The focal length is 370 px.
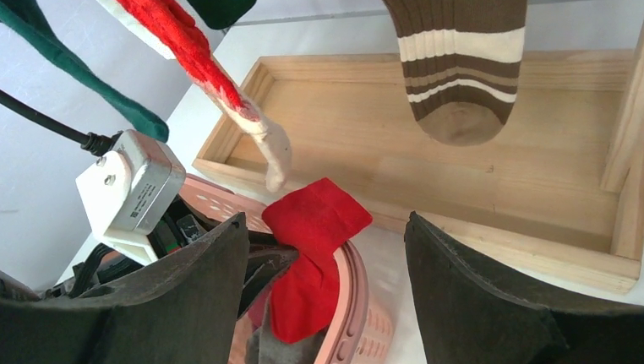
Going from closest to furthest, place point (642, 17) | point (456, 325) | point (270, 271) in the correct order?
point (456, 325) < point (270, 271) < point (642, 17)

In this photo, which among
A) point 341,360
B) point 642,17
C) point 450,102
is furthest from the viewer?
point 642,17

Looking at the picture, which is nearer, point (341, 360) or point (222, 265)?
point (222, 265)

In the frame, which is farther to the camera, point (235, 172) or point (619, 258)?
point (235, 172)

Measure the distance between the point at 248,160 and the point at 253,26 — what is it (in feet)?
1.297

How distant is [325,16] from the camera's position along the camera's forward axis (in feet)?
2.384

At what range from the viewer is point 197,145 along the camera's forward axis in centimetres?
70.0

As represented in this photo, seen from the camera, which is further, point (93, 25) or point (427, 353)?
point (93, 25)

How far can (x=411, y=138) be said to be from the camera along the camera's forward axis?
18.86 inches

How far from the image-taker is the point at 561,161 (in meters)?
0.376

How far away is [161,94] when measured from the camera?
0.843 metres

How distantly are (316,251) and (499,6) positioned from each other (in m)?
0.192

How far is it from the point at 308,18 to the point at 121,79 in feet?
1.364

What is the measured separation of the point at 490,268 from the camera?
8.9cm

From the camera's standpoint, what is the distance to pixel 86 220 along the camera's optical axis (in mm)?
778

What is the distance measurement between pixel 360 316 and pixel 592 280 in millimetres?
219

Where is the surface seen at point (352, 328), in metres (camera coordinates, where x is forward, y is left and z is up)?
(0.224, -0.019, -0.090)

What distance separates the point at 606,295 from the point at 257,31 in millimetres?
778

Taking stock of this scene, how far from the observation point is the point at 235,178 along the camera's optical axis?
549mm

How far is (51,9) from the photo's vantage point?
25.87 inches

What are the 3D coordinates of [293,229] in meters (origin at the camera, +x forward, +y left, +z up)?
(0.283, 0.022, -0.037)

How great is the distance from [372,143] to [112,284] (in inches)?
17.58

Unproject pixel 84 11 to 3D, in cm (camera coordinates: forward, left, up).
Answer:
(69.5, 45.2, 32.5)
